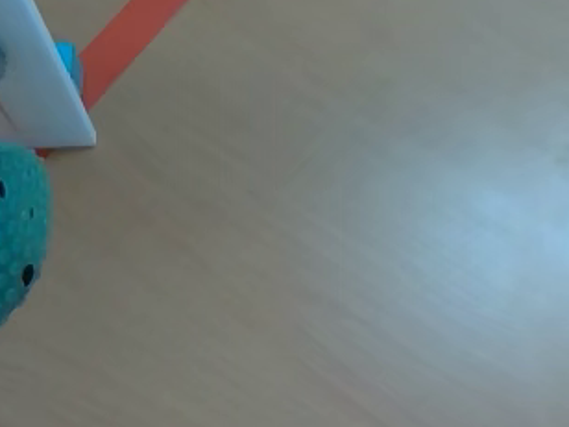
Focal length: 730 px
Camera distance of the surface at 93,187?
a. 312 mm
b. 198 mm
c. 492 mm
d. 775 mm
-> a. 312 mm
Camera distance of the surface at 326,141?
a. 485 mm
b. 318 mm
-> b. 318 mm
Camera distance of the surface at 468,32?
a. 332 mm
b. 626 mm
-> a. 332 mm
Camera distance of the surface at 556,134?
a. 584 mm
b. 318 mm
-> b. 318 mm
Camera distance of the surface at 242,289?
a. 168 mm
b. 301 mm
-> b. 301 mm
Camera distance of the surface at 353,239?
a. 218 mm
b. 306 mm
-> b. 306 mm
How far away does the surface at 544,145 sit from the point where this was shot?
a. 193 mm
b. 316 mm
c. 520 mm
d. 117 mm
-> b. 316 mm
